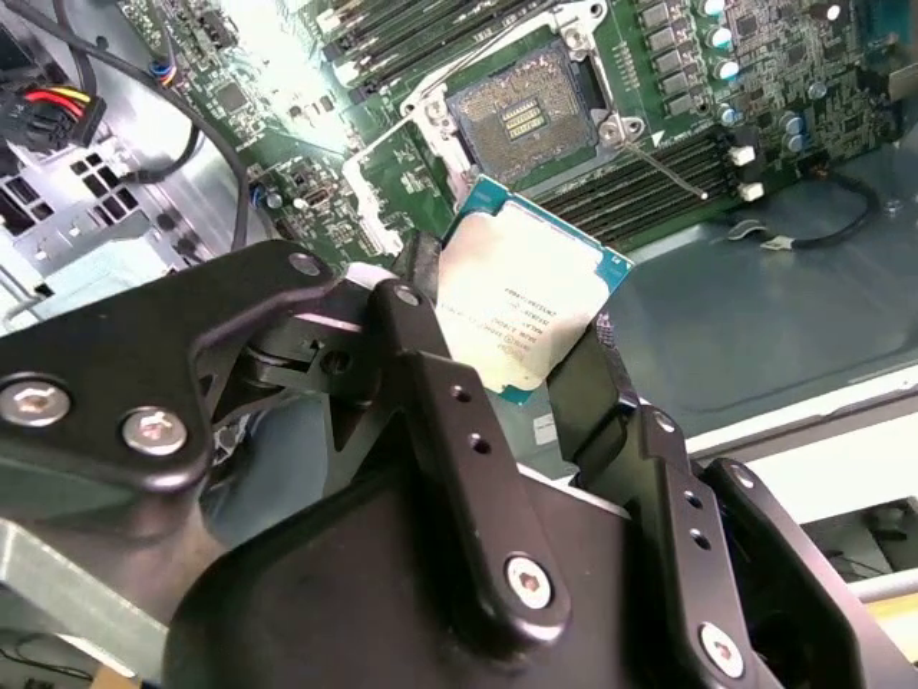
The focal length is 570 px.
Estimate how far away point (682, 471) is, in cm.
10.5
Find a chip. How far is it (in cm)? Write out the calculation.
Pixel: (521, 118)
Opposite edges: (465, 142), (579, 92)
Span in pixels = √((579 − 465)² + (142 − 92)²) = 124 px
True span ≈ 5.8 cm
Distance from the camera = focal length × true span ÷ span in pixels = 570 × 5.8 ÷ 124 = 26.7 cm
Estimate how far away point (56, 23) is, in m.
0.241
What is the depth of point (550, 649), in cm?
6.2
